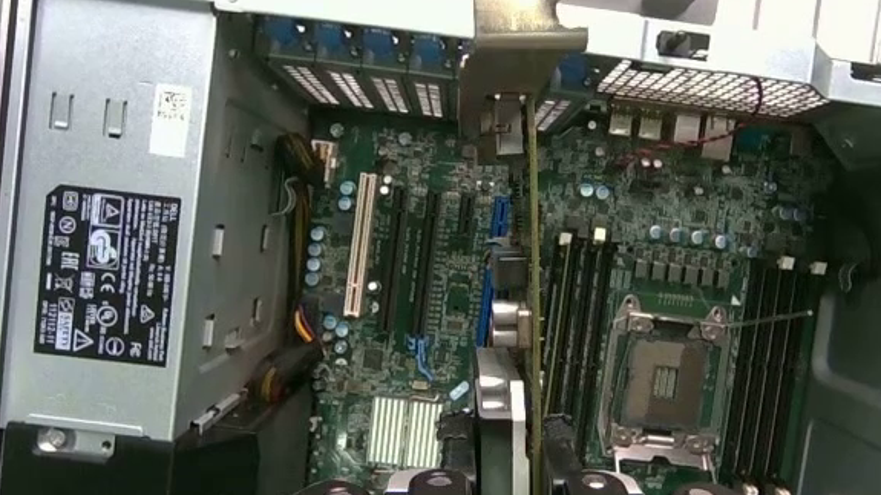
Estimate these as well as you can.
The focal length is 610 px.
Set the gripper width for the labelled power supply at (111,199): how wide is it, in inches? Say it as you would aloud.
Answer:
five inches
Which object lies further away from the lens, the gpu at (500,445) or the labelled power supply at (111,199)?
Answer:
the labelled power supply
